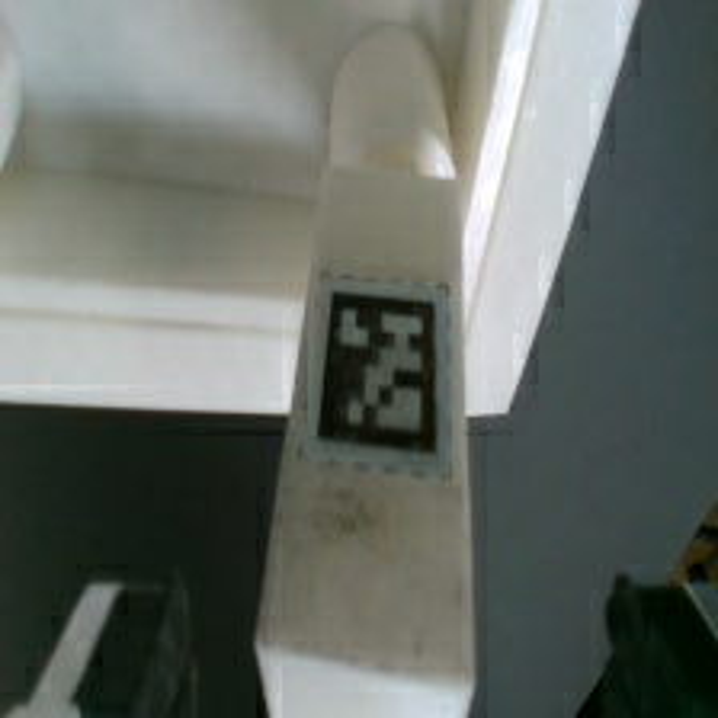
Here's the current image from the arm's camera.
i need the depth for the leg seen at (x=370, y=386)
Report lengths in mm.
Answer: Approximately 89 mm.
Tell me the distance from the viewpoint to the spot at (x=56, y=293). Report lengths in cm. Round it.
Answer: The spot at (x=56, y=293) sits about 13 cm away.
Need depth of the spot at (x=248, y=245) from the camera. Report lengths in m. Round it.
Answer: Close to 0.15 m.
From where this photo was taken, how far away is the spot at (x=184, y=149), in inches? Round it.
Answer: 6 in, roughly.
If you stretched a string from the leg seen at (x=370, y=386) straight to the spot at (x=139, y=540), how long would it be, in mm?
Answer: Estimated: 191 mm.
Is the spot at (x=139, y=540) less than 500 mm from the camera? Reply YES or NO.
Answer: YES.
